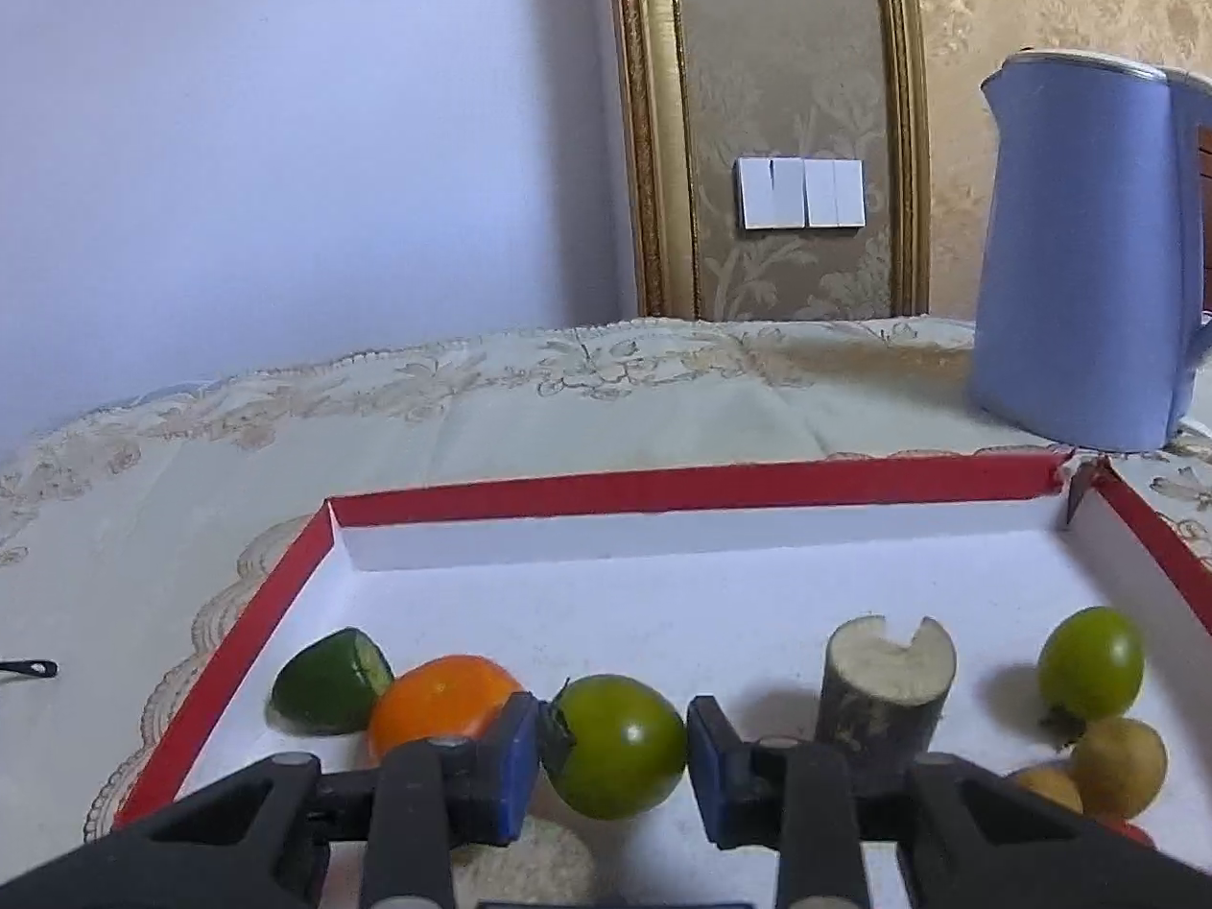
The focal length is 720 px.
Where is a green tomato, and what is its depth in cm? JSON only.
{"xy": [620, 745], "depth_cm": 13.9}
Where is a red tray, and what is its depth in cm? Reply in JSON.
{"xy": [693, 490], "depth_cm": 26.8}
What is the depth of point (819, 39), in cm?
70.6
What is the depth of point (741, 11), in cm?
67.5
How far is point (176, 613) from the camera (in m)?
0.271
